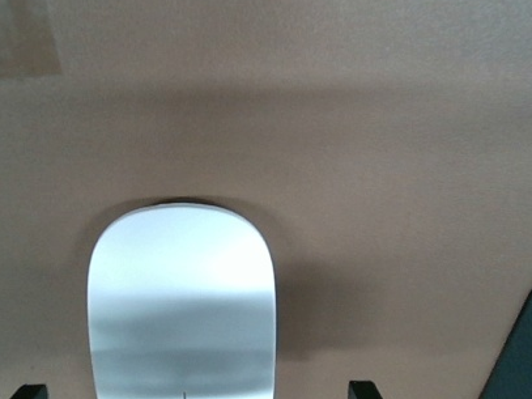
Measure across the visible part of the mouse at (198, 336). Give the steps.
Actual span ≈ 6.0 cm
Edges: (89, 336), (275, 336)
Apparent span = 275 − 89 = 186 px
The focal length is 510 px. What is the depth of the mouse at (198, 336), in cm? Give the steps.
Depth = focal length × actual span ÷ apparent span = 510 × 6.0 ÷ 186 = 16.5 cm
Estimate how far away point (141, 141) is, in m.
0.150
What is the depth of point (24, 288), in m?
0.171
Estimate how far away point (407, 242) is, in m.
0.167
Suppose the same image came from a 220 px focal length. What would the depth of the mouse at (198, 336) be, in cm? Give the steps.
Depth = focal length × actual span ÷ apparent span = 220 × 6.0 ÷ 186 = 7.1 cm
